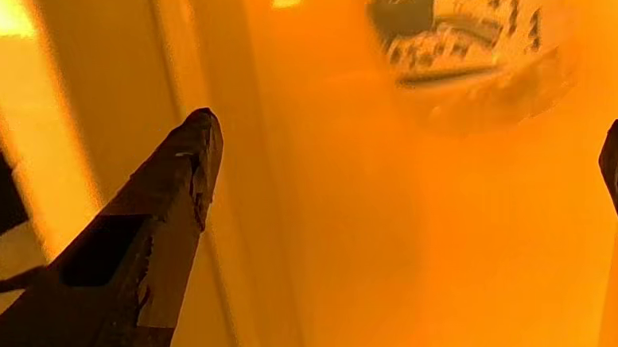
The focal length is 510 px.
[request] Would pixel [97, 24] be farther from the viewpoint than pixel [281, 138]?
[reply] No.
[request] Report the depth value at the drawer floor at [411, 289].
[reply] 26.6 cm.
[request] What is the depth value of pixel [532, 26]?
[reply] 15.1 cm.
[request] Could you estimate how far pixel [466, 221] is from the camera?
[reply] 24.4 cm.
